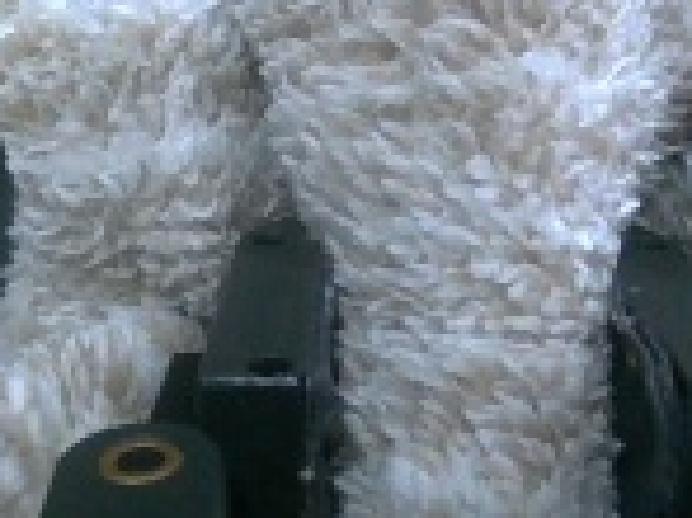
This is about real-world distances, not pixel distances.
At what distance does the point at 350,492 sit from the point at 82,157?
0.160 ft

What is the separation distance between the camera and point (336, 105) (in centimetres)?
10.2

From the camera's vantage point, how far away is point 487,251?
94mm

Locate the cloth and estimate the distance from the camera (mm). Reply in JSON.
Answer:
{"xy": [482, 233], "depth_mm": 94}

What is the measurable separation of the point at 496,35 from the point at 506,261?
21mm

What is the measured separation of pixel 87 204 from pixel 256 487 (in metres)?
0.046

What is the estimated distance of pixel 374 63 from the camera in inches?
3.92

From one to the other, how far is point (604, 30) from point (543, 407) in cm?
3.6

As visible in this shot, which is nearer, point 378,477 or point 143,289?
point 378,477

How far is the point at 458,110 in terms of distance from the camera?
0.315 feet

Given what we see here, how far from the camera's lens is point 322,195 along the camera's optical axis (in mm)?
104

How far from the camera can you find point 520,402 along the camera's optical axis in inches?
3.55

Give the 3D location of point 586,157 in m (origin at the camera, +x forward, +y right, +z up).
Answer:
(0.095, 0.022, 0.009)

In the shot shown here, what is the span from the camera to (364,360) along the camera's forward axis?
0.312 feet

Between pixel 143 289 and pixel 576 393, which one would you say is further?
pixel 143 289

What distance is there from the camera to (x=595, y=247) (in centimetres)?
9.5

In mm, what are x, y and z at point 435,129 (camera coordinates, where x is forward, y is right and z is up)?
(97, 8, 12)
